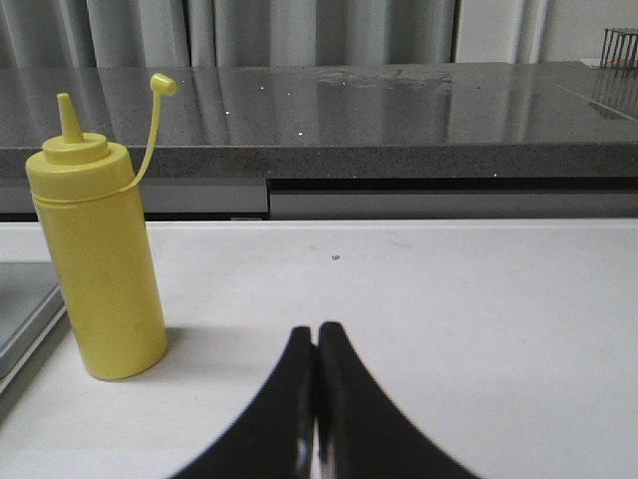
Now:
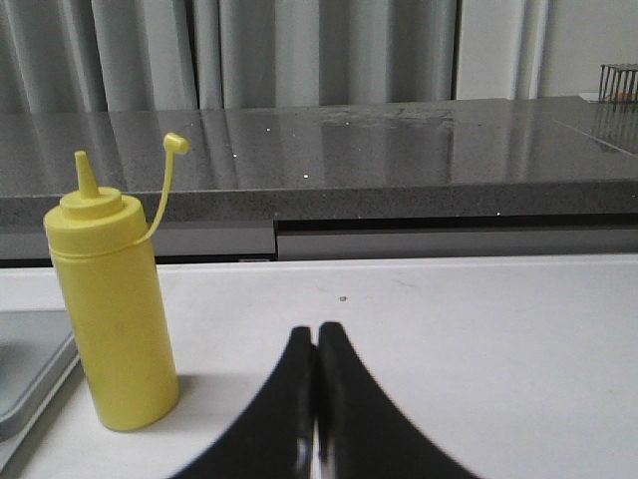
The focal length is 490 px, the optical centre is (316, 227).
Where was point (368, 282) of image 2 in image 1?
[361, 242]
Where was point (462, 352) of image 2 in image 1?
[453, 311]
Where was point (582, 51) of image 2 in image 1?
[586, 15]
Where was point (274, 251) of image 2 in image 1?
[267, 210]
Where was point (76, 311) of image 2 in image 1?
[60, 258]
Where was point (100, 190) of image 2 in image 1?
[84, 135]
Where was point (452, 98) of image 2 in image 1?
[451, 61]
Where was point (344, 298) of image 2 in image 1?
[336, 257]
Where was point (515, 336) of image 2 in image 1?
[508, 296]
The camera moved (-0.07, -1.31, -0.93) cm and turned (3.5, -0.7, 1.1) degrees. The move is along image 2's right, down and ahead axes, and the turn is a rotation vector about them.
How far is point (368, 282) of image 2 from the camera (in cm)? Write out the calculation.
In image 1: (361, 242)
Lens distortion: small
With the camera's turn undone = (361, 242) rotated by (-3.5, 0.7, -1.1) degrees = (368, 271)
Disparity in y = 271 - 282 = -11 px
Pixels from centre = 271 - 227 = 44 px
Depth = (focal length * move down - pixels from centre * move ahead) / disparity = (490 * (-1.31) - 44 * (-0.93)) / (-11) = (-641.9 - (-40.92)) / (-11) = -600.98 / (-11) = 54.6 cm
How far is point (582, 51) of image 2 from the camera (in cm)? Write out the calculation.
In image 1: (586, 15)
Lens distortion: small
With the camera's turn undone = (586, 15) rotated by (-3.5, 0.7, -1.1) degrees = (583, 43)
Disparity in y = 43 - 51 = -8 px, too small to triangulate
Depth: about 107.2 cm
